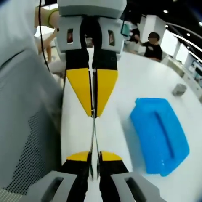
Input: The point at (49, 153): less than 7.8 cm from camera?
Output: no
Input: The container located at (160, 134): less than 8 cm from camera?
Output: no
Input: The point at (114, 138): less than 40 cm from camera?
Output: yes
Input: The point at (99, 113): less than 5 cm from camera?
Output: no
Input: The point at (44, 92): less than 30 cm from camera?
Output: yes
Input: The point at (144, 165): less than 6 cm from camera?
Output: no
